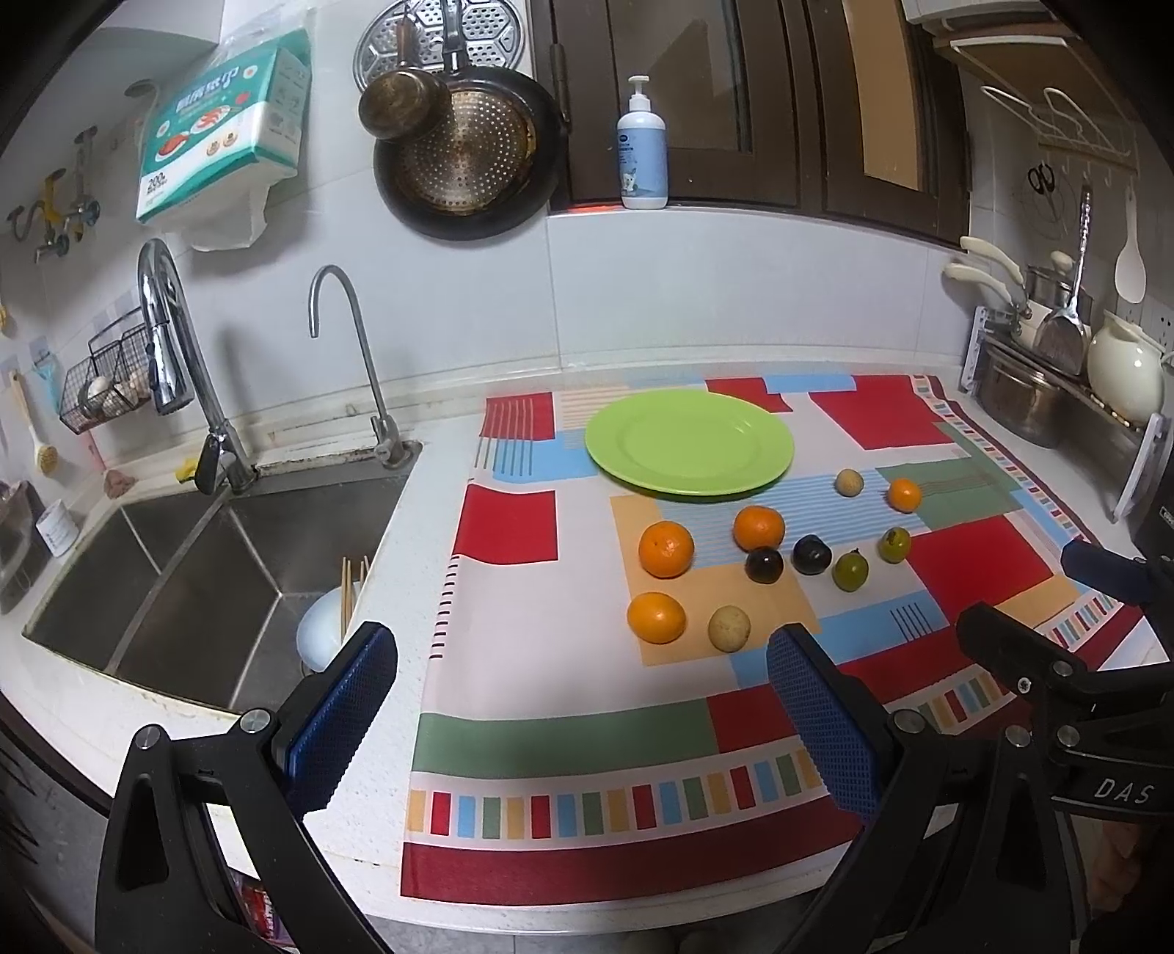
If a box is put right beside the tap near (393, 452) on its right-hand side in the picture, is it horizontally closer to the orange near (666, 544) than the tap is?
a. no b. yes

b. yes

Viewing this image upside down (turned, not mirrored), which side of the tap is the orange near (666, 544) on, right or left?
a. right b. left

b. left

Suppose a laser rangefinder on the camera measures both. Which reflection returns later, the orange near (666, 544) or the tap?
a. the orange b. the tap

b. the tap

If the two were slid sideways, each keeping its distance from the camera, until they overlapped in the picture, which of the tap or the orange near (666, 544) would be partly hidden?
a. the orange b. the tap

b. the tap

